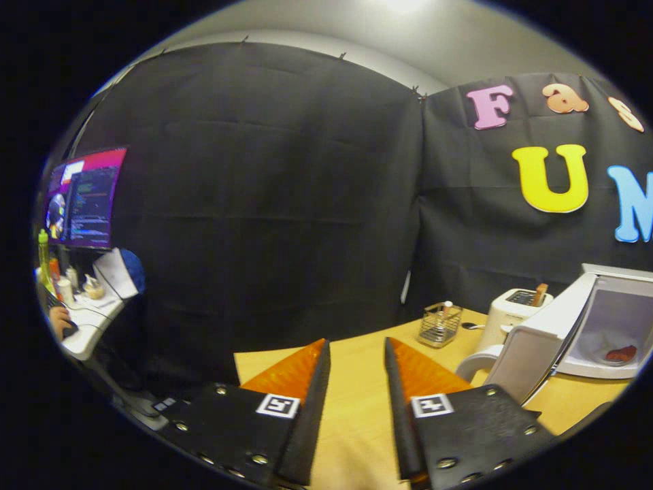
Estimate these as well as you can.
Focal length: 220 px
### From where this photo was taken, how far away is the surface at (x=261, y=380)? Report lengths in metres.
That's 0.086 metres.

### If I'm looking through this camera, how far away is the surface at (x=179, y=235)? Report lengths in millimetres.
Somewhere near 578 millimetres.

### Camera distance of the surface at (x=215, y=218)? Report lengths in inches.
It's 24.6 inches away.

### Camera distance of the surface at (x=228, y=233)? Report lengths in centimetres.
Somewhere near 64.6 centimetres.

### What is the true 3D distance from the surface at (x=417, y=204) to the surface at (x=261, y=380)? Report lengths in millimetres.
roughly 1006 millimetres

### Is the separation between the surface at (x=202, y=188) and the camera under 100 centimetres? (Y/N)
Y

